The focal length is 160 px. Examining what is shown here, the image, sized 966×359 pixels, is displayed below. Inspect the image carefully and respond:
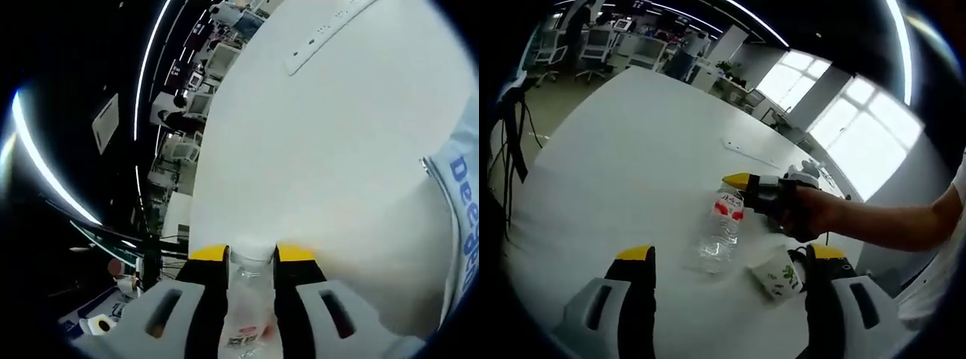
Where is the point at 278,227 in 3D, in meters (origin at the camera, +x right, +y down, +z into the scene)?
(0.027, 0.047, 0.133)

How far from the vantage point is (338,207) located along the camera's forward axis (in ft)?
0.290

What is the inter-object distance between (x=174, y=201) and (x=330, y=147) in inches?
74.76

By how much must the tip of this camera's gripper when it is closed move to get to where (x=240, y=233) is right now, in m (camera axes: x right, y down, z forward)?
(-0.021, 0.018, 0.059)

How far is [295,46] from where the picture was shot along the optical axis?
7.10 inches

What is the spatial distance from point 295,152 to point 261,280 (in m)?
0.127

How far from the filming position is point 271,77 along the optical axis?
226 mm

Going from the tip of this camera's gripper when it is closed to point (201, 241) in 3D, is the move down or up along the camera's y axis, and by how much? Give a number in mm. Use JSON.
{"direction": "down", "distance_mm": 92}

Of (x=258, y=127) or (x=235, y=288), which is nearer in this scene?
(x=235, y=288)

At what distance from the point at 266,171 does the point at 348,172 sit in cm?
9.6

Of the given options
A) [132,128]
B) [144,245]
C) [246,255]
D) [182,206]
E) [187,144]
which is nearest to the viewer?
[246,255]

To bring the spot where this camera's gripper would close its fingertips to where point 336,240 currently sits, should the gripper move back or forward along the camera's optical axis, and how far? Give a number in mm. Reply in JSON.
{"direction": "back", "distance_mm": 45}

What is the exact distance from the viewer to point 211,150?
1.433 ft

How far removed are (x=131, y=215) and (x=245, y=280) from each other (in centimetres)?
539.2

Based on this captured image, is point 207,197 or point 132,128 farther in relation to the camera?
point 132,128

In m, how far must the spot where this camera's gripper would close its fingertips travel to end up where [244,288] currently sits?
0.076

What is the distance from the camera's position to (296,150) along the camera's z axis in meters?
0.139

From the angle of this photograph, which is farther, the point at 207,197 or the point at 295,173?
the point at 207,197

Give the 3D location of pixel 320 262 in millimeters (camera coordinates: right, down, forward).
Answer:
(48, 59, 86)

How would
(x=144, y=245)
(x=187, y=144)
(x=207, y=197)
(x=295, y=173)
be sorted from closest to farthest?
(x=295, y=173)
(x=207, y=197)
(x=144, y=245)
(x=187, y=144)

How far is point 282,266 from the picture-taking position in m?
0.081

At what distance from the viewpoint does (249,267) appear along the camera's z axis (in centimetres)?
10.8

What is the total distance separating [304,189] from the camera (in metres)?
0.120

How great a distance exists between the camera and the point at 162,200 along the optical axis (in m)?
4.439

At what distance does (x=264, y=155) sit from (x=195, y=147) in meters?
2.944

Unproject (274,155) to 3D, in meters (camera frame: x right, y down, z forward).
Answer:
(0.029, -0.020, 0.167)

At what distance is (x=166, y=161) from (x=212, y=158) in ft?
15.773
